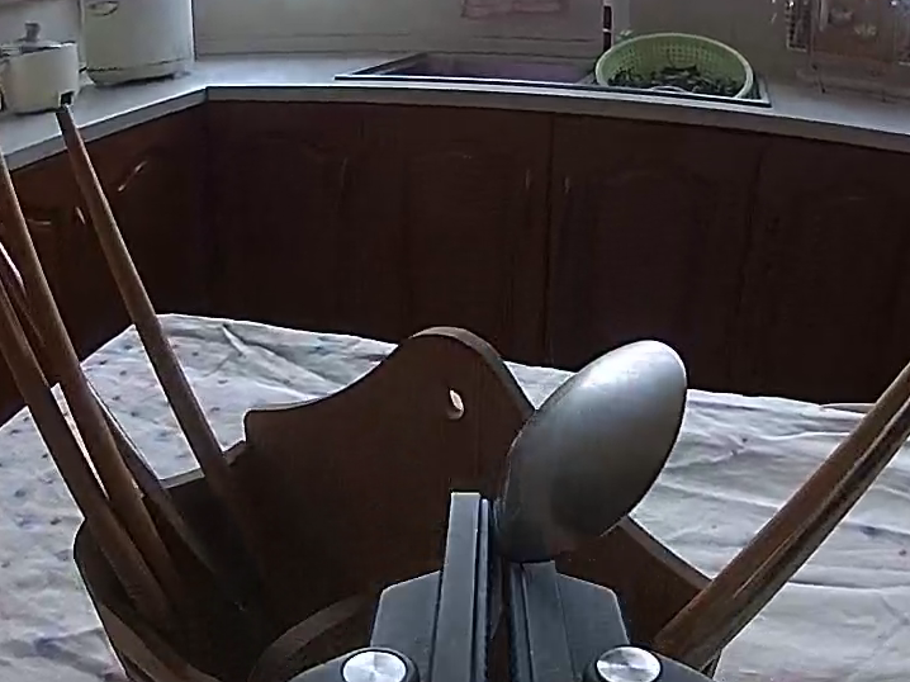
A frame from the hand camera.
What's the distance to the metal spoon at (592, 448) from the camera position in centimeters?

~10.4 centimeters

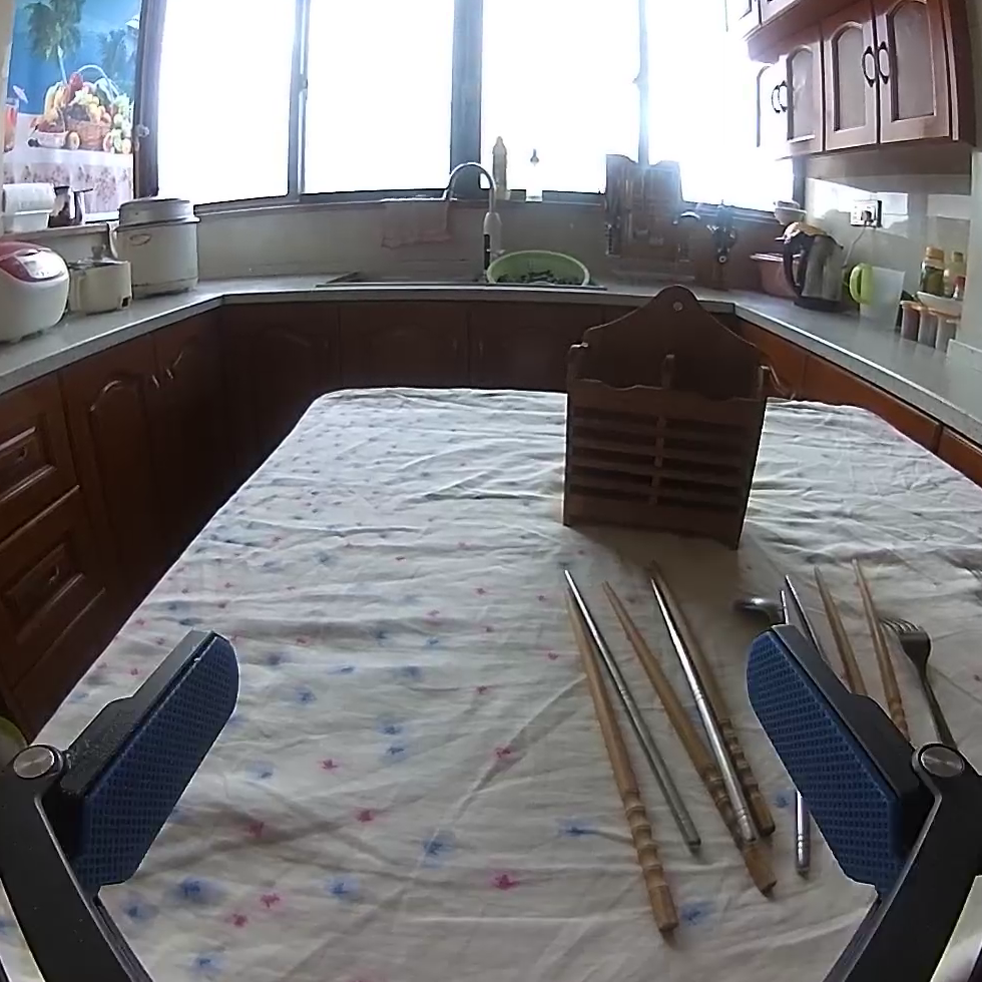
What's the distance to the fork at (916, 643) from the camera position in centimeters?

~29.8 centimeters

